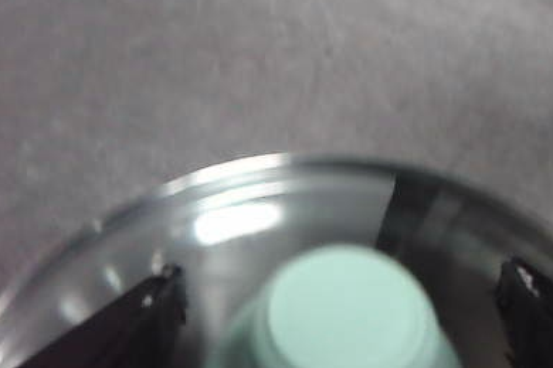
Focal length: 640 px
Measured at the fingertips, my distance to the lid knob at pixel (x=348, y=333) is 3.0 cm.
